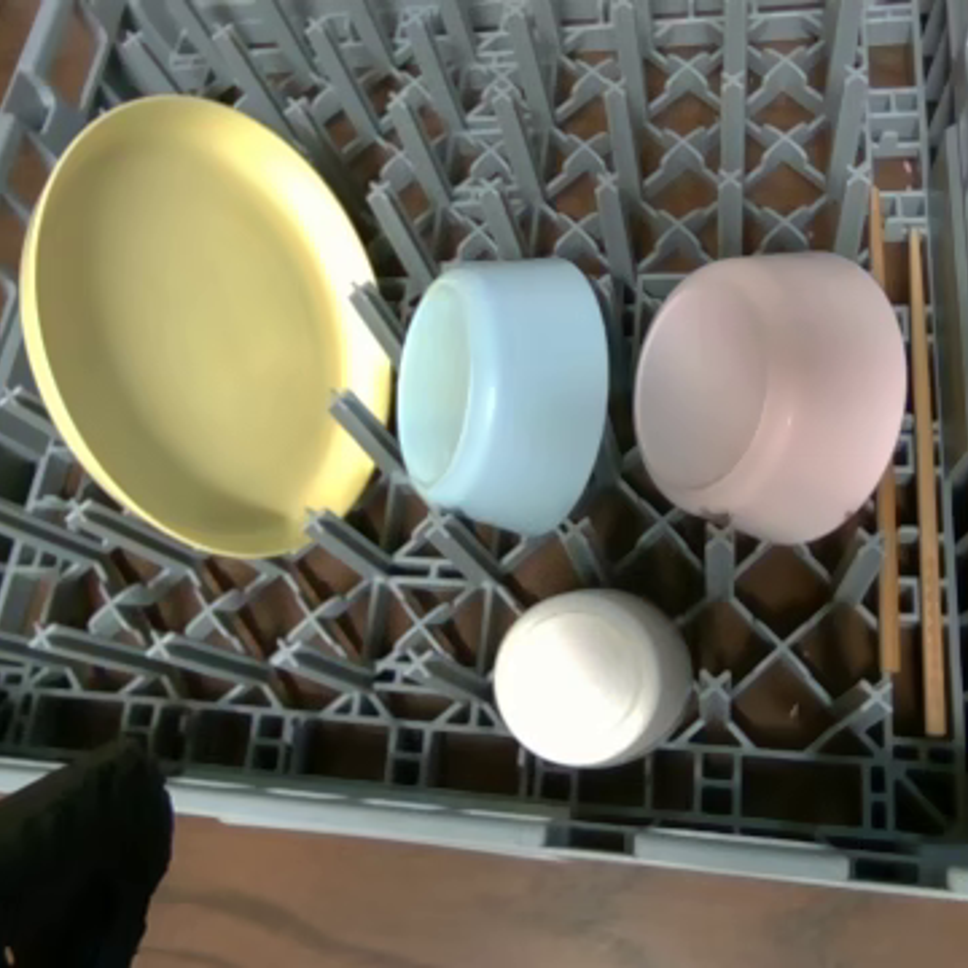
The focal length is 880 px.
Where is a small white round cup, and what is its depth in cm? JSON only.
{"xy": [592, 681], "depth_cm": 29.1}
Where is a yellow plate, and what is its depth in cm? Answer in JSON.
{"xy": [194, 321], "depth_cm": 35.8}
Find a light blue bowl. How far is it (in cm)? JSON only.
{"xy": [501, 391], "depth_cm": 31.6}
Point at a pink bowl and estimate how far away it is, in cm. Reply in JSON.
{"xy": [775, 391], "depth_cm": 29.6}
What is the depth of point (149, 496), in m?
0.314
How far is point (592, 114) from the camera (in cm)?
49.3
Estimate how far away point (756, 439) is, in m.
0.302
